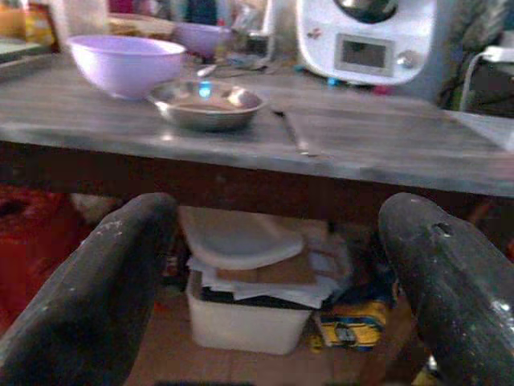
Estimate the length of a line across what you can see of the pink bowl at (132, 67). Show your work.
Real size: about 12.6 cm
Opposite edges: (75, 63), (179, 72)
Size in the image = sqrt((179 - 75)^2 + (72 - 63)^2) = 104 px
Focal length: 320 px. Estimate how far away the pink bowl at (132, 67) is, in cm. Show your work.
Depth = focal length * real size / size in the image = 320 * 12.6 / 104 = 38.8 cm
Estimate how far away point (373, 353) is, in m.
0.62
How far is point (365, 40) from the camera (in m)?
0.68
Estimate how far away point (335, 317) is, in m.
0.85
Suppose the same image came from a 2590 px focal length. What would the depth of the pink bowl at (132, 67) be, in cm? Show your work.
Depth = focal length * real size / size in the image = 2590 * 12.6 / 104 = 313.8 cm
